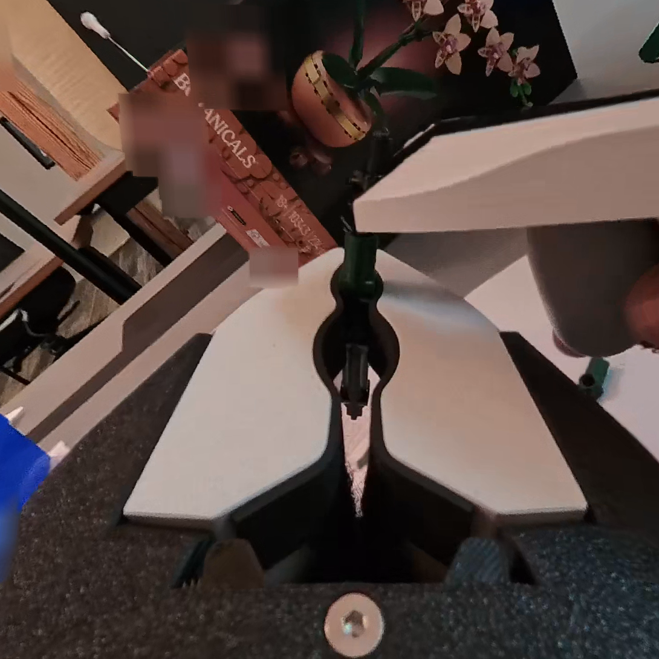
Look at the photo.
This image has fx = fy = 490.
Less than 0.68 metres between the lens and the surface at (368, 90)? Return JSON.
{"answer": true}
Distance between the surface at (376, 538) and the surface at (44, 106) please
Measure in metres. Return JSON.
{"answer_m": 2.72}
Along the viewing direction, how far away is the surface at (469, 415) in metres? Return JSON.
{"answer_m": 0.08}
